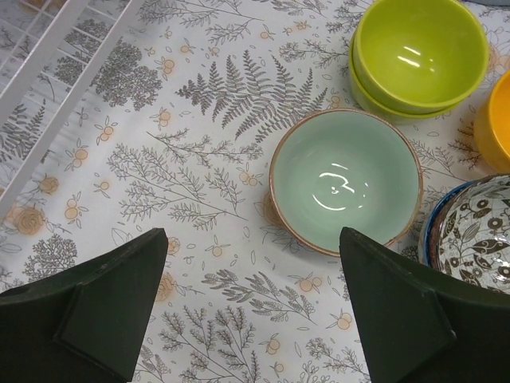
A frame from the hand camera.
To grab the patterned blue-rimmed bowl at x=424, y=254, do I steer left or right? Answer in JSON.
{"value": "right"}
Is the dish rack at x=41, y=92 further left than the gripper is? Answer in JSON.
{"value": true}
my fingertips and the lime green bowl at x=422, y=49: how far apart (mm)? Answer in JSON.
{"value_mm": 264}
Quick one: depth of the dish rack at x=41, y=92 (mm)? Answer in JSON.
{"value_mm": 333}
